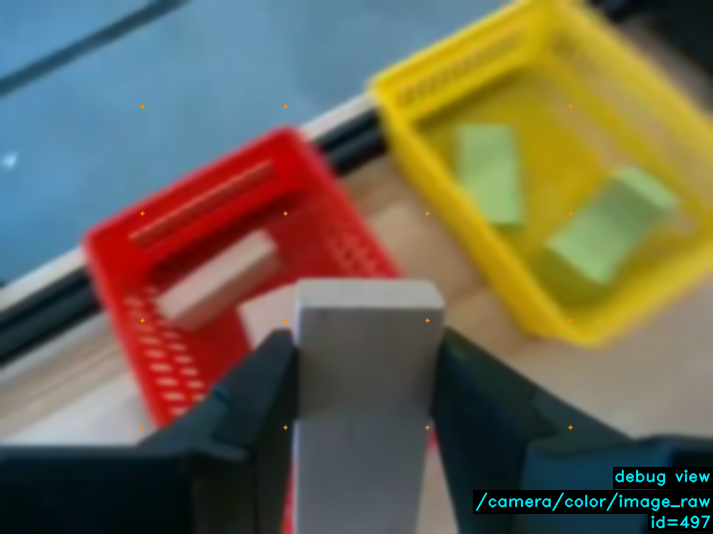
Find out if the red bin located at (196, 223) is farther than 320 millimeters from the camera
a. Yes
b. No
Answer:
b. No
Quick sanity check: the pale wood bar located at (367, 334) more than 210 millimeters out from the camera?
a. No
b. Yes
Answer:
a. No
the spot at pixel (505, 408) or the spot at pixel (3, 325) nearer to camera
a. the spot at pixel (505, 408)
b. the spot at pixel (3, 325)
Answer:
a. the spot at pixel (505, 408)
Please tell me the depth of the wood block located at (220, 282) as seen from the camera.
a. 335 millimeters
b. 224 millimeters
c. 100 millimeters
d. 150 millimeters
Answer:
b. 224 millimeters
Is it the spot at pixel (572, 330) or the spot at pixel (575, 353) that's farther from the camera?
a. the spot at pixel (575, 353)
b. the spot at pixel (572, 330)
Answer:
a. the spot at pixel (575, 353)
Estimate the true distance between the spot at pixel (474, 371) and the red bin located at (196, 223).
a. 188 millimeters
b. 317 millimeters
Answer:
a. 188 millimeters
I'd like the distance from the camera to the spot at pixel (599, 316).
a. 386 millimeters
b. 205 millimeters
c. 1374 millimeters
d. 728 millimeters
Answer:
b. 205 millimeters
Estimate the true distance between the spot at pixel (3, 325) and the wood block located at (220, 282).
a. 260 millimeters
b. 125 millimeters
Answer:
b. 125 millimeters
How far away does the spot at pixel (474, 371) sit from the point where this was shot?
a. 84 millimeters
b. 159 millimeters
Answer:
a. 84 millimeters
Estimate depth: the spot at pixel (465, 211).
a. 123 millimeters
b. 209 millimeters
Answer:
b. 209 millimeters
